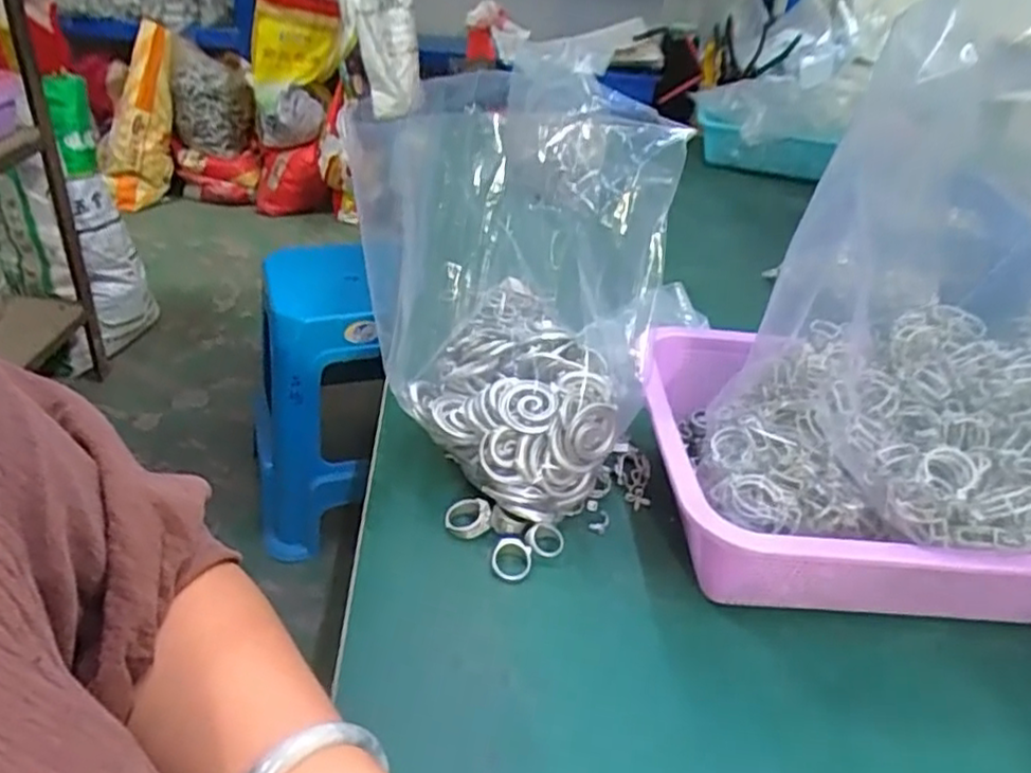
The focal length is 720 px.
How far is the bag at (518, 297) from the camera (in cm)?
44.7
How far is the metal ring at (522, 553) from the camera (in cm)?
42.7
